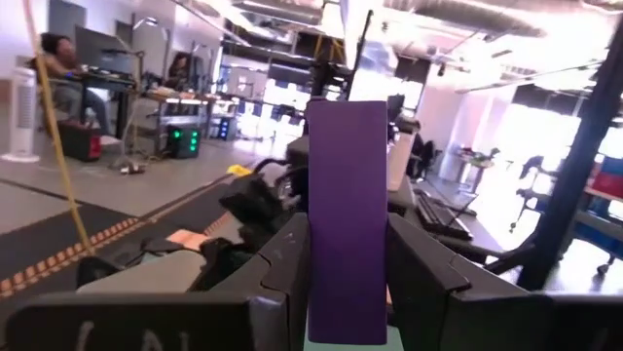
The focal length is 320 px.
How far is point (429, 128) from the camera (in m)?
5.078
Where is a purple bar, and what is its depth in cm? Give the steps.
Location: (347, 123)
Opposite edges: (310, 223), (385, 223)
Apparent span = 385 - 310 = 75 px
Real span ≈ 2.3 cm
Depth = focal length × real span / apparent span = 320 × 2.3 / 75 = 9.8 cm
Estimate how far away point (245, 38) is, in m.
5.211
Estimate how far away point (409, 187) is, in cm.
121.5
